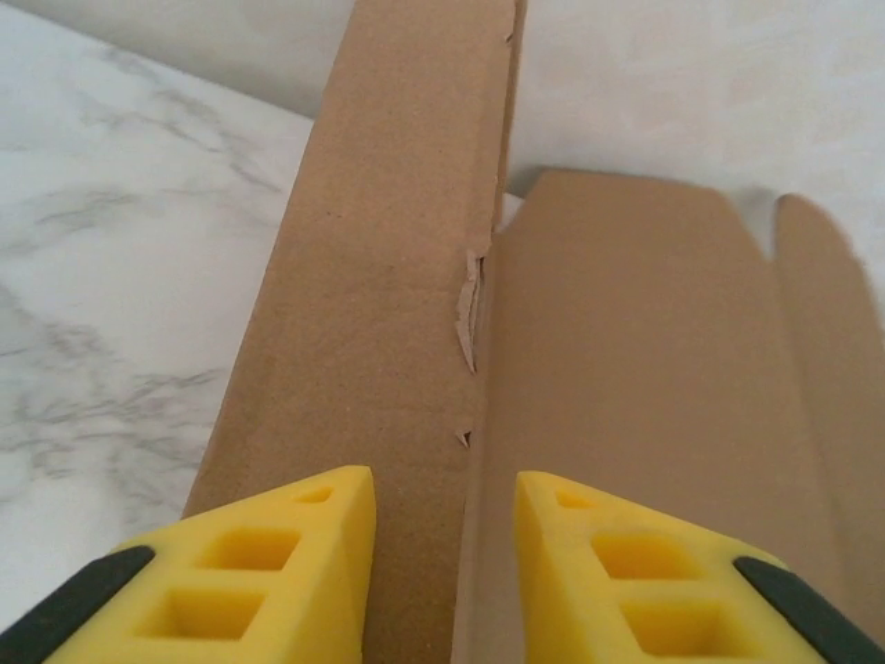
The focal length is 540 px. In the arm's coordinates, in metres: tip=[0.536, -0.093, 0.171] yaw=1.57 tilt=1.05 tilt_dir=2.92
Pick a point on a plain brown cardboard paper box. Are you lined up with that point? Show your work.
Plain brown cardboard paper box: pixel (656, 367)
Where the gripper would land if lowered vertically: (312, 564)
Error right in the picture ≈ 0.174 m
Error up in the picture ≈ 0.108 m
Picture right, in the arm's axes = (cos(yaw), sin(yaw)) = (cos(1.57), sin(1.57)) = (0.001, 1.000)
Picture up, in the arm's axes = (-sin(yaw), cos(yaw)) = (-1.000, 0.001)
Move = error right * picture right + error up * picture up = 0.174 * (0.001, 1.000) + 0.108 * (-1.000, 0.001) = (-0.108, 0.174) m
Target = tip + move = (0.536, -0.093) + (-0.108, 0.174) = (0.428, 0.081) m
Length of the move = sqrt((-0.108)^2 + 0.174^2) = 0.205 m
Lined up (within 0.02 m)? 0.205 >= 0.02, so no
